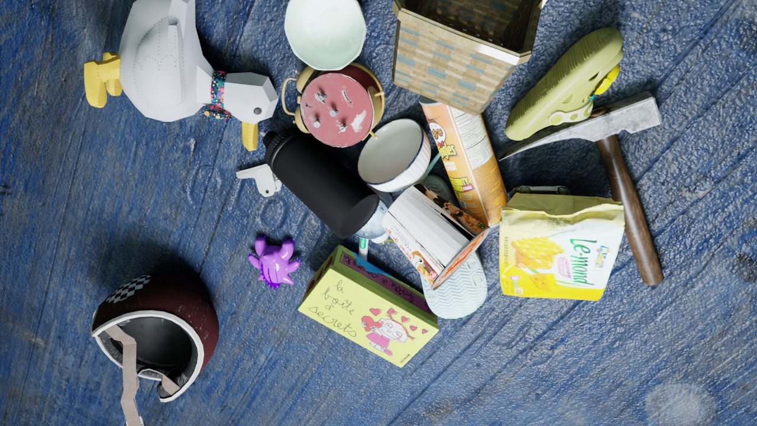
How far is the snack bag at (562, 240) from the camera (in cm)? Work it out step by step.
Opposite edges: (498, 232), (624, 232)
True span across the view: about 18.6 cm
Span in the image = 624 - 498 = 126 px
Focal length: about 540 px
Depth = focal length * true span / span in the image = 540 * 18.6 / 126 = 79.7 cm
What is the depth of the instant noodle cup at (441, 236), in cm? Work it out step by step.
Opposite edges: (397, 197), (464, 262)
True span across the view: about 13.6 cm
Span in the image = sqrt((464 - 397)^2 + (262 - 197)^2) = 93 px
Depth = focal length * true span / span in the image = 540 * 13.6 / 93 = 79.0 cm
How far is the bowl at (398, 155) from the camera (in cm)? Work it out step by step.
Opposite edges: (394, 120), (394, 192)
True span across the view: about 10.9 cm
Span in the image = 192 - 120 = 72 px
Depth = focal length * true span / span in the image = 540 * 10.9 / 72 = 81.8 cm
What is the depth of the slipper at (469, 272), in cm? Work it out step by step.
Opposite edges: (430, 174), (462, 317)
True span across the view: about 24.0 cm
Span in the image = sqrt((462 - 430)^2 + (317 - 174)^2) = 147 px
Depth = focal length * true span / span in the image = 540 * 24.0 / 147 = 88.2 cm
